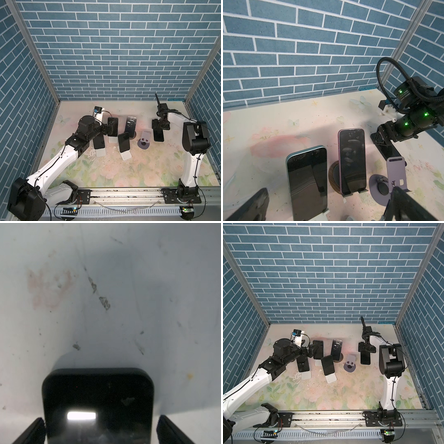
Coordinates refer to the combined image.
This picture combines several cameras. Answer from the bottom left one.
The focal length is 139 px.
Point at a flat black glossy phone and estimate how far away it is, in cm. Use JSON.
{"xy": [98, 392], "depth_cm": 9.1}
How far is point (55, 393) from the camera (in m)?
0.091
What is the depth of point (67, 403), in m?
0.092
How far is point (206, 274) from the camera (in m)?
0.086
